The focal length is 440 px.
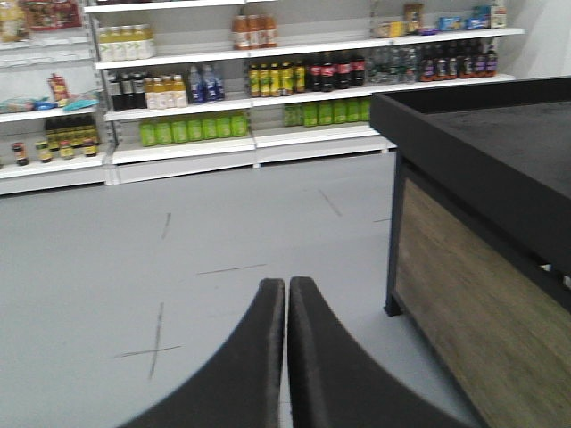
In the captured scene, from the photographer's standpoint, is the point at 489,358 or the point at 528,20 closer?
the point at 489,358

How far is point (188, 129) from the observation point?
2.964 m

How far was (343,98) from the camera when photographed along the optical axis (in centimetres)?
309.4

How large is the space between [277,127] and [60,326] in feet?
6.826

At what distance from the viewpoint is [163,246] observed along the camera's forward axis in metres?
2.056

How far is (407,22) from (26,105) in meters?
2.486

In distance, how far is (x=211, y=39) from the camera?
2.970m

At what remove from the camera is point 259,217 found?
2.275 metres

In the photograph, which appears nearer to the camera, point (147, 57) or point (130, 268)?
point (130, 268)

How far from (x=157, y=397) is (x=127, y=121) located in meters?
2.219

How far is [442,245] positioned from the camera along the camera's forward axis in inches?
43.34

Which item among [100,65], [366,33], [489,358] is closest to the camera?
[489,358]

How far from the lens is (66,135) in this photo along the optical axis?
2.884 m

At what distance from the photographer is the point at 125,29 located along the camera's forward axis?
2601 millimetres

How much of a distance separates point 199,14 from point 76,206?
1439 millimetres

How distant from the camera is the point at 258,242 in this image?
6.686 ft

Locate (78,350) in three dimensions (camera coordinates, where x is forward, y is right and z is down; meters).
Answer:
(1.464, -0.666, 0.493)

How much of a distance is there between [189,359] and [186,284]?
16.28 inches

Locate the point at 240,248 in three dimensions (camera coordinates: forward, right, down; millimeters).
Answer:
(1997, -191, 216)

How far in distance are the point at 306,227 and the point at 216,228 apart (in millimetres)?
447

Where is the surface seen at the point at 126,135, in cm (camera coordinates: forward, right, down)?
(310.1, -109.0, -45.4)

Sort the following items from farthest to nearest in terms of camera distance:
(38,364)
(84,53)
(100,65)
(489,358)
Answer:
(84,53) > (100,65) > (38,364) > (489,358)
